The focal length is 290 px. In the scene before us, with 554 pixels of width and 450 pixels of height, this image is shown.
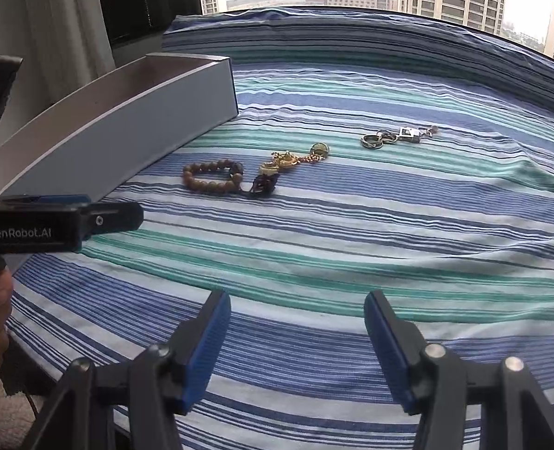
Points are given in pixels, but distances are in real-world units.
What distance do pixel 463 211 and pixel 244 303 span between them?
0.243 meters

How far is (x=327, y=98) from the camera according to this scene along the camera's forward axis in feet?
1.496

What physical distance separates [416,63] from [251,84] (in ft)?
1.321

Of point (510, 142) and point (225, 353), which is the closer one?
point (225, 353)

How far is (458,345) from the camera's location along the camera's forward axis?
0.170 meters

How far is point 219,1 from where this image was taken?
697mm

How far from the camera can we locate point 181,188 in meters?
0.324

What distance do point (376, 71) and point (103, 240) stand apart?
623 millimetres

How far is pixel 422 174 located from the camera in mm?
305

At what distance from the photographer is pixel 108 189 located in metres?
0.331

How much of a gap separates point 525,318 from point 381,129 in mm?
313

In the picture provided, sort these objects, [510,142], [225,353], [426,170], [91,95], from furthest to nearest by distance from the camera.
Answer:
[91,95] → [510,142] → [426,170] → [225,353]

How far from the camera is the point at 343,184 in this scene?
30.3cm

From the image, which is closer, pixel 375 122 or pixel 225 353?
pixel 225 353

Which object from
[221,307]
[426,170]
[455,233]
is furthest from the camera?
[426,170]

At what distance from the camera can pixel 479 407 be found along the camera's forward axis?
134 mm

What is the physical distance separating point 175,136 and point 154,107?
0.058m

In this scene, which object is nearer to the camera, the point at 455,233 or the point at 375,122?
the point at 455,233

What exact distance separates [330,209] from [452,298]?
0.145 metres

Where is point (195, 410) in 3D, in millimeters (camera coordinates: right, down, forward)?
(-60, 130, 163)

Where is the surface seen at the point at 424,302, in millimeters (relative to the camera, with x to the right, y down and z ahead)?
(117, 63, 201)

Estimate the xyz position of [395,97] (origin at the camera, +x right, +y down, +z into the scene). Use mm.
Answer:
(214, -232, 449)

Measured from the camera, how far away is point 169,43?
0.671m
